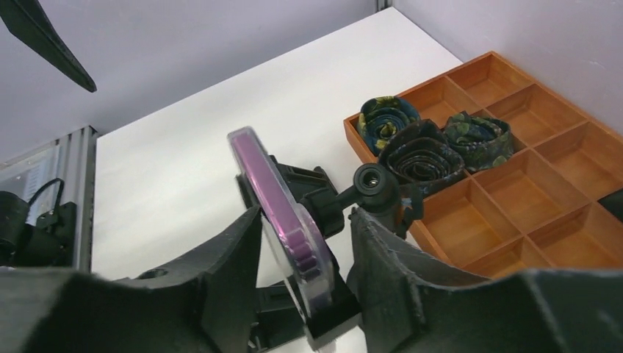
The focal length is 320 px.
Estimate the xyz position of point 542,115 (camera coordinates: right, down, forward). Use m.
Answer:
(0.327, -0.087, 0.442)

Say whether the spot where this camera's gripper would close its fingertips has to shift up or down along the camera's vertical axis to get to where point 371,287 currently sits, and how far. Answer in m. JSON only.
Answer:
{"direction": "down", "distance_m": 0.018}

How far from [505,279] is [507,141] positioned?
398mm

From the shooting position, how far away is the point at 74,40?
1.876 feet

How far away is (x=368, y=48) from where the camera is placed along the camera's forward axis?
0.634 metres

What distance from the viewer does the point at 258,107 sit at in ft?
1.995

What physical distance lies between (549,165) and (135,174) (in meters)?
0.636

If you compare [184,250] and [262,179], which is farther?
[184,250]

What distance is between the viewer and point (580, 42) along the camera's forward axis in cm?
36.8

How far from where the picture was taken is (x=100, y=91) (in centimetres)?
65.6

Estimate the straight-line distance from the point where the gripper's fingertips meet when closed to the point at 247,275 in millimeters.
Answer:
48

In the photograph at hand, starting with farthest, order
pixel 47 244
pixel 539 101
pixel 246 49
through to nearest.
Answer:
1. pixel 246 49
2. pixel 47 244
3. pixel 539 101

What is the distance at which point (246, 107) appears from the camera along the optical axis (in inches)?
24.24

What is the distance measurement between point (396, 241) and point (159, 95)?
2.433ft

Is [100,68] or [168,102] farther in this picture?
[168,102]

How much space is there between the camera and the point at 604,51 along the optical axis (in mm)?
349

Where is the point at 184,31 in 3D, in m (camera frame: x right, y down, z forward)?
(-0.252, -0.291, 0.632)

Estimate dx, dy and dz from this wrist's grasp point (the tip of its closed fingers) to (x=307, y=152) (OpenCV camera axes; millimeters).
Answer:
(-2, -58, 372)

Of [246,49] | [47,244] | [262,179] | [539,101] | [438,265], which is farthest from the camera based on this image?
[246,49]

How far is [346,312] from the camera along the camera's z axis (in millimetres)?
117

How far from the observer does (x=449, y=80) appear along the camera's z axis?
0.475 metres

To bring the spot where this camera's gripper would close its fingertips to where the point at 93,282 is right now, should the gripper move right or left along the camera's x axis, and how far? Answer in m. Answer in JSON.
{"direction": "left", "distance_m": 0.025}

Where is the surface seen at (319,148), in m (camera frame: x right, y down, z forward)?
(0.016, -0.048, 0.521)

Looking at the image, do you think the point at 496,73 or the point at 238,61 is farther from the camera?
the point at 238,61

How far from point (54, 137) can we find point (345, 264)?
702 millimetres

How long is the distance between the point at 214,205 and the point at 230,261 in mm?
435

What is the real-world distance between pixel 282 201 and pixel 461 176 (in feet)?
1.100
